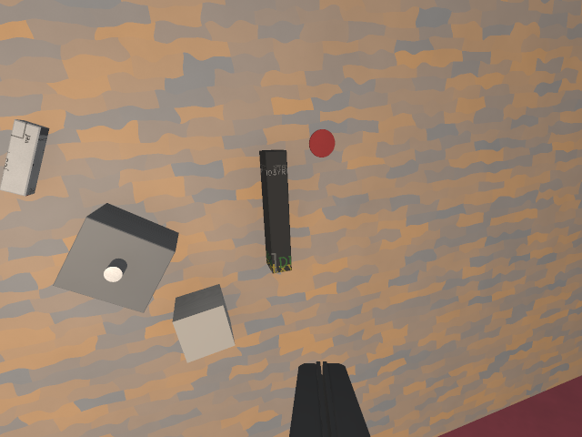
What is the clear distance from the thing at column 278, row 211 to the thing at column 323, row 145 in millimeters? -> 30
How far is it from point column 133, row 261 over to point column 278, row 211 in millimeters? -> 117
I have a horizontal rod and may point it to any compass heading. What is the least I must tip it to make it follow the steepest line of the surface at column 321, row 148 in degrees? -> 0
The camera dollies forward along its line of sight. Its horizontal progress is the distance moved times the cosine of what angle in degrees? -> 68
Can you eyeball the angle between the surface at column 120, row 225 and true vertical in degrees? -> 1
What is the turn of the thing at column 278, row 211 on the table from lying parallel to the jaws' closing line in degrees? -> 88
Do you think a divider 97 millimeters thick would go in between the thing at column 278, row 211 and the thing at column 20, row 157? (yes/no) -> Yes
